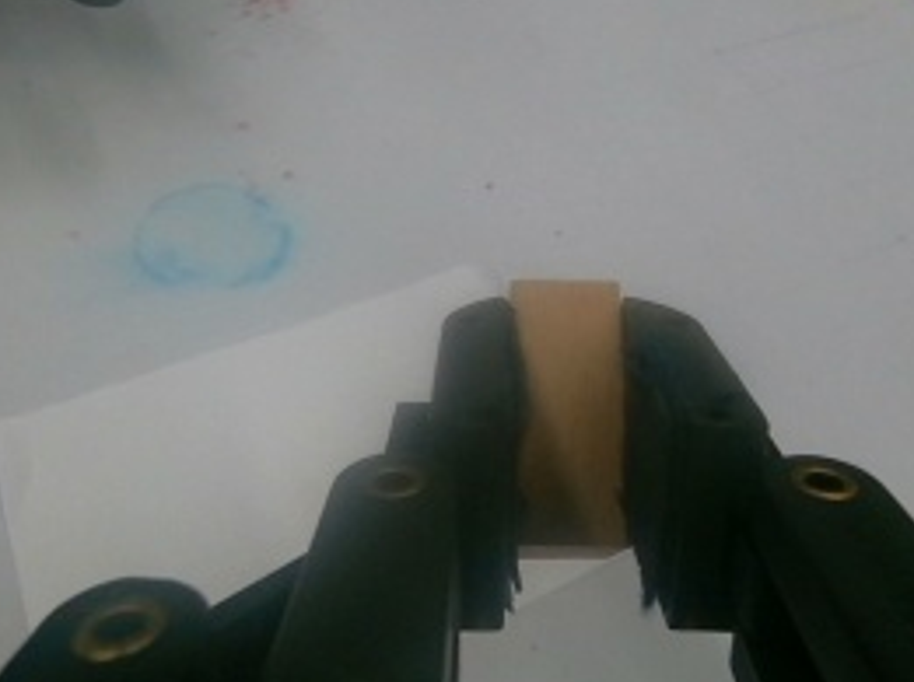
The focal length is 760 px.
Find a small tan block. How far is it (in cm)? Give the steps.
Position in the image: (569, 424)
Edges: (565, 283), (576, 559)
Apparent size = sqrt((576 - 565)^2 + (559 - 283)^2) = 276 px
Physical size: about 3.7 cm
Depth = focal length * physical size / apparent size = 760 * 3.7 / 276 = 10.2 cm
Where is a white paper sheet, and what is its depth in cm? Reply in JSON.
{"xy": [236, 431], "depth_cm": 21.0}
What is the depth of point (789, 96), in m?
0.336
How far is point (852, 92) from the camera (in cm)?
34.6
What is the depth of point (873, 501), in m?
0.069
